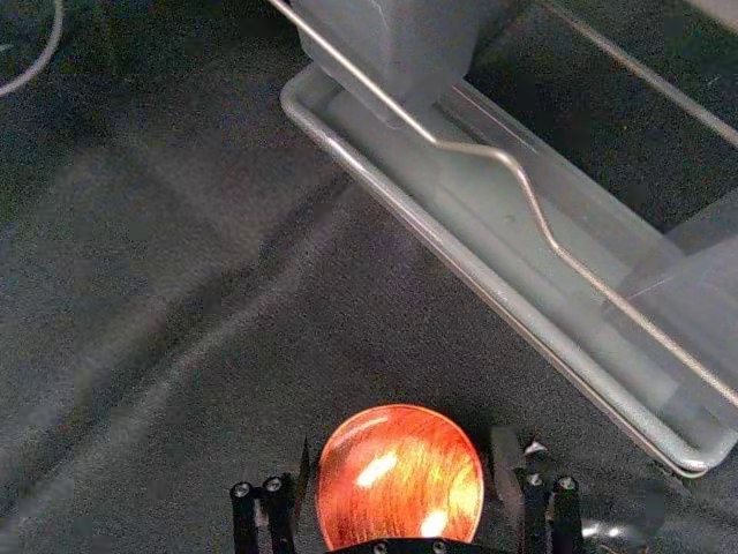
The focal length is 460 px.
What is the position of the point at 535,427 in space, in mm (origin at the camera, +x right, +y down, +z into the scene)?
(69, 62, 187)

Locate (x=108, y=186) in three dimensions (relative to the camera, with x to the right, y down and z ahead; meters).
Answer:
(-0.128, -0.045, 0.223)

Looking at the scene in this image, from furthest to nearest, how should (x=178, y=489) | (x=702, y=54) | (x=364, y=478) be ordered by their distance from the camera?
1. (x=702, y=54)
2. (x=178, y=489)
3. (x=364, y=478)

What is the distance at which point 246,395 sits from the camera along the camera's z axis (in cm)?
19.5

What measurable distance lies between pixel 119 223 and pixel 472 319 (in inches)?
6.79

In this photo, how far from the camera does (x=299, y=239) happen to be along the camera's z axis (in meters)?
0.21

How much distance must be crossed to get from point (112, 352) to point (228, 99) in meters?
0.14

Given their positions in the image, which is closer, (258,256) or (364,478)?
(364,478)

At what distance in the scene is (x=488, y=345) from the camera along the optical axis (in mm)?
196

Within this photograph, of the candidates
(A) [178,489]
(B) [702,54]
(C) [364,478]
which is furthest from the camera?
(B) [702,54]

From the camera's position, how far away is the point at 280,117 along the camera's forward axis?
23.0 cm

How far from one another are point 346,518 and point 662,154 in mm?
217

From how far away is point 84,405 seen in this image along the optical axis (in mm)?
196

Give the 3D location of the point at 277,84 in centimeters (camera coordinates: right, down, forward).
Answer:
(-4.7, -10.0, 23.5)

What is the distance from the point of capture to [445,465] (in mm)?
164

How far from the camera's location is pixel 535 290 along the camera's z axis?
19.0cm

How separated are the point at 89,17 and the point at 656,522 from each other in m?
0.36

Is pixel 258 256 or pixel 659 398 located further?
pixel 258 256

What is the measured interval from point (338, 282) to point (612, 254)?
0.391ft

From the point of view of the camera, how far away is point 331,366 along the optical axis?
0.20m

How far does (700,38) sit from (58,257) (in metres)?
0.34

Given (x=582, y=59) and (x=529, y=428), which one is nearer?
(x=529, y=428)

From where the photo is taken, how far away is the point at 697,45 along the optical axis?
0.756 feet
